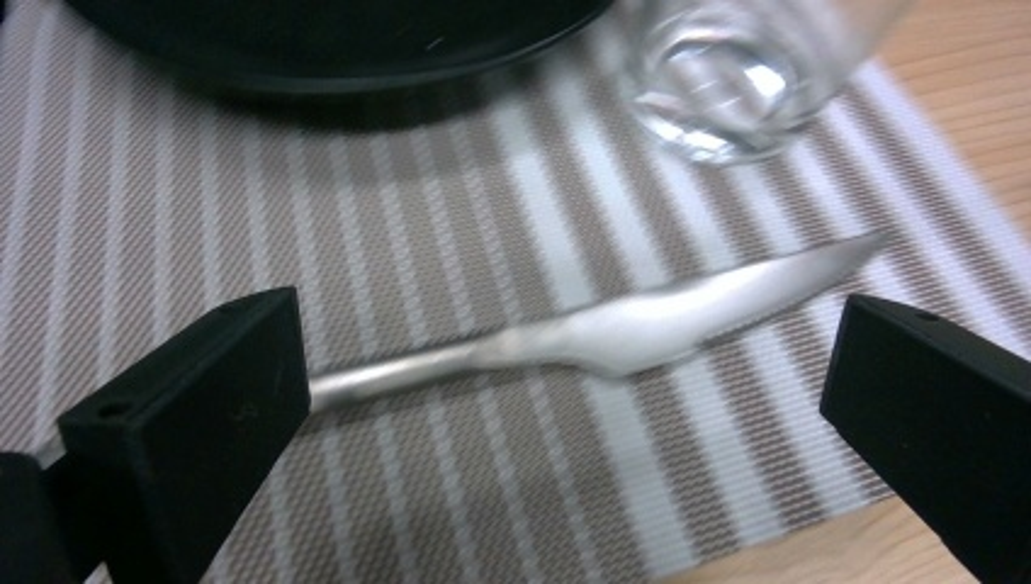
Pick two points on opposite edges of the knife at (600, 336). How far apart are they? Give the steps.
Actual span ≈ 1.8 cm
Endpoints: (593, 307), (610, 375)
Span in pixels = √((610 − 593)² + (375 − 307)²) = 70 px
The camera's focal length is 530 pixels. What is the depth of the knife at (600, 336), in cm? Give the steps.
Depth = focal length × actual span / span in pixels = 530 × 1.8 / 70 = 13.6 cm
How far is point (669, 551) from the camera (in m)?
0.117
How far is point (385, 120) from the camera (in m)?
0.171
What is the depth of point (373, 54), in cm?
16.7
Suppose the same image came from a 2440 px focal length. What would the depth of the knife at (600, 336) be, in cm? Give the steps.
Depth = focal length × actual span / span in pixels = 2440 × 1.8 / 70 = 62.7 cm
